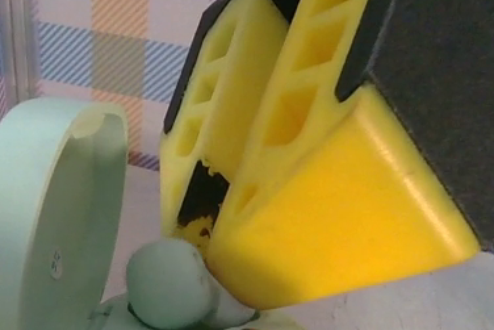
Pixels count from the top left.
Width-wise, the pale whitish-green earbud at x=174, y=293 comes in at 2 cm.
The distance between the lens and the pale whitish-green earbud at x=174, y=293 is 8 cm.
